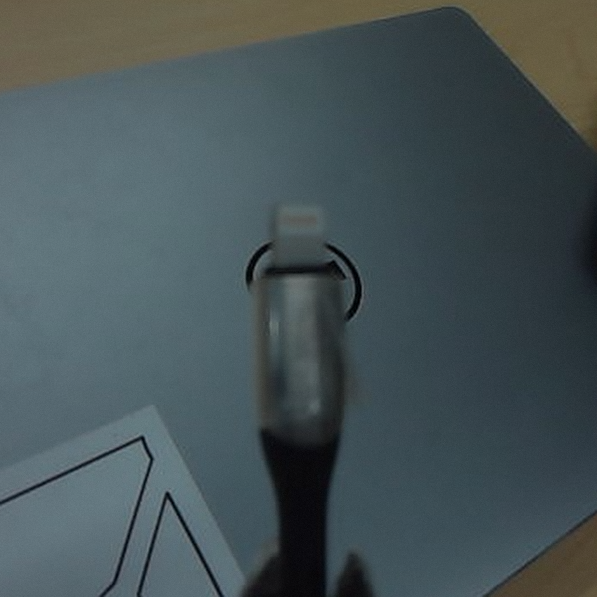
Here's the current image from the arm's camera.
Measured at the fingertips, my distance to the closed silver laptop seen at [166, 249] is 183 mm.
